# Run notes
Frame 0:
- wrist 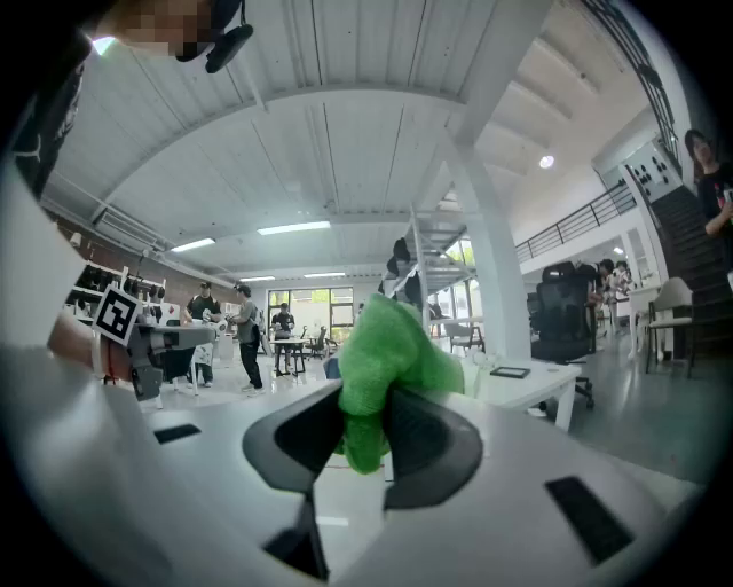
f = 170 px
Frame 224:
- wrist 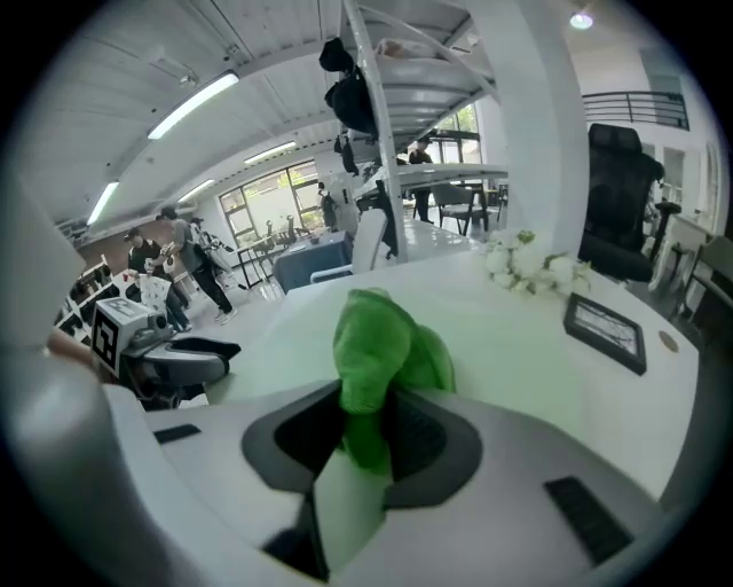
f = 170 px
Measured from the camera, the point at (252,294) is 2.60 m away.
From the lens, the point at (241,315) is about 2.08 m away.
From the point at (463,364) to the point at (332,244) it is 1.42 m.
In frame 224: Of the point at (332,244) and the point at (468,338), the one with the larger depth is the point at (332,244).
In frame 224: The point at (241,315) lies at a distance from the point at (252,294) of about 0.63 m.
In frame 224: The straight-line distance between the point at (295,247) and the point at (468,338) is 1.72 m.
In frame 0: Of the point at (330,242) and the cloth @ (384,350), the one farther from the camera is the point at (330,242).
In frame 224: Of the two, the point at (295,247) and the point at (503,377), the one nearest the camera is the point at (503,377).
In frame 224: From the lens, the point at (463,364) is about 0.18 m away.
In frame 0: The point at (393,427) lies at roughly 0.08 m from the camera.
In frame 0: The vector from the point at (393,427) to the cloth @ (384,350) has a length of 0.05 m.
